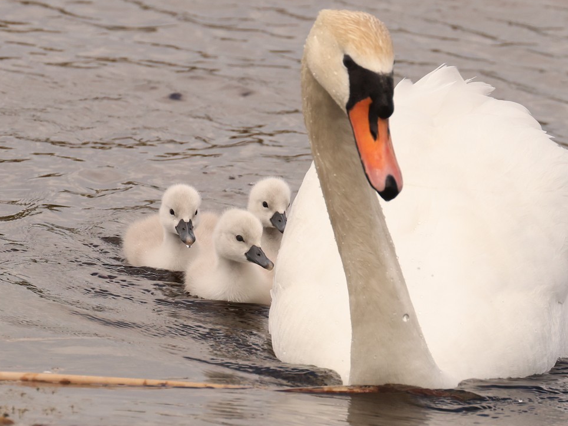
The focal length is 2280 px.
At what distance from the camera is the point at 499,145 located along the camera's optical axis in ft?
40.6

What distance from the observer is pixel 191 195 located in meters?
14.9

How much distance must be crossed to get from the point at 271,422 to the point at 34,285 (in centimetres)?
497

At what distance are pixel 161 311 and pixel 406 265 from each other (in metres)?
2.64

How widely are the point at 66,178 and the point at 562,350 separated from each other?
6.50 meters

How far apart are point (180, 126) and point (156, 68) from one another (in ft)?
8.38

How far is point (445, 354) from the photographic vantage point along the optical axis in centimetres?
1011

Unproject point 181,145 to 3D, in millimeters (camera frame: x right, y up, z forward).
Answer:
(-859, 569, 19214)

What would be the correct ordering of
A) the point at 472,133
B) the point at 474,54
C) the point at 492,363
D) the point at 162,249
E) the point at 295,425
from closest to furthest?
the point at 295,425 → the point at 492,363 → the point at 472,133 → the point at 162,249 → the point at 474,54

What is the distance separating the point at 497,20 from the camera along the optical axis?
25.7 metres

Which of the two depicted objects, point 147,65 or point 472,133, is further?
point 147,65

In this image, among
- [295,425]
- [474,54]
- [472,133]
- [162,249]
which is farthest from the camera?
[474,54]

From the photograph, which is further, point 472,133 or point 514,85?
point 514,85

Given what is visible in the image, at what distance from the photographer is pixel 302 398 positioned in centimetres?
920

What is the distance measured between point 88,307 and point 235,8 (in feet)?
44.2

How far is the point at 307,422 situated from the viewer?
850 cm

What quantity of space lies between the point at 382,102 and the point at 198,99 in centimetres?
1306

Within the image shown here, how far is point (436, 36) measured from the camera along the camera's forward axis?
24480 mm

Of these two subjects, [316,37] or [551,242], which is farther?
[551,242]

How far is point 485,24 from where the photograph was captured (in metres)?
25.4

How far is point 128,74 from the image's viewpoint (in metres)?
22.0

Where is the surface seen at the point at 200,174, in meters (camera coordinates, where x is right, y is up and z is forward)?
(-0.67, 0.31, 18.18)

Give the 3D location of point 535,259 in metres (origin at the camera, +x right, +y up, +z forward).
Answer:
(1.24, -0.23, 11.28)
